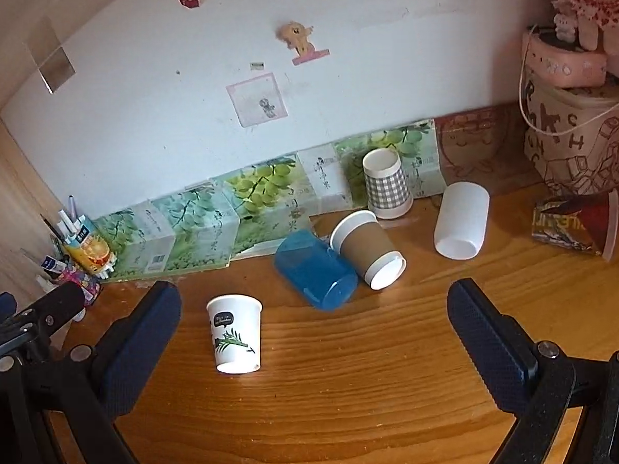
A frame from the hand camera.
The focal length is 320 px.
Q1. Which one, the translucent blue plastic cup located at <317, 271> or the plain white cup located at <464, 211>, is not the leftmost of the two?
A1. the plain white cup

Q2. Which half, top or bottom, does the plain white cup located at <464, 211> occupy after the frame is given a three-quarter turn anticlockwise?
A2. bottom

